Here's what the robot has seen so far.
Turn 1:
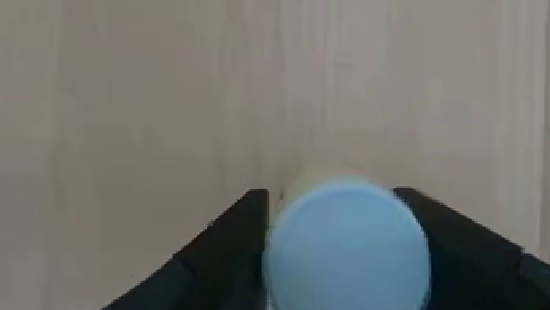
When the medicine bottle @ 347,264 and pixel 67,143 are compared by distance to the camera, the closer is the medicine bottle @ 347,264.
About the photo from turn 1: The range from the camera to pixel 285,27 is 0.148 metres.
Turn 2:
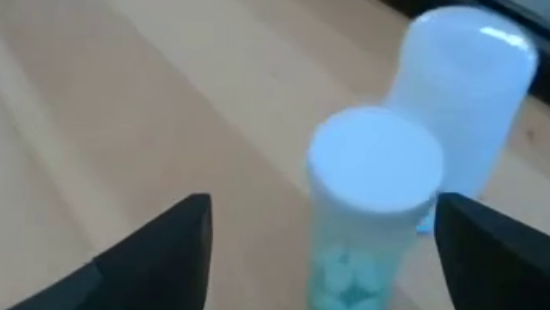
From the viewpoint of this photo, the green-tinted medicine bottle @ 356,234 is 0.103 metres away.
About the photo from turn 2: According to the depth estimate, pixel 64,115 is 0.190 metres from the camera.
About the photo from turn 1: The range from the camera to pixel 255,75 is 0.148 metres.
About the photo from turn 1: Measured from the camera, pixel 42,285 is 0.149 metres away.
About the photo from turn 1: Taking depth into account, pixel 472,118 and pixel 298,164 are 0.053 metres apart.
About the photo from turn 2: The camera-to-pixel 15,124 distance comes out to 0.187 metres.
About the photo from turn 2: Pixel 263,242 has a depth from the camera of 0.156 metres.
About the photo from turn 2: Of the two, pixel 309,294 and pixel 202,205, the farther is pixel 309,294.
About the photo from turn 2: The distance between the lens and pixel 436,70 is 0.118 metres.
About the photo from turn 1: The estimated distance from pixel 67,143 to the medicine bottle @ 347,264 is 0.099 metres.
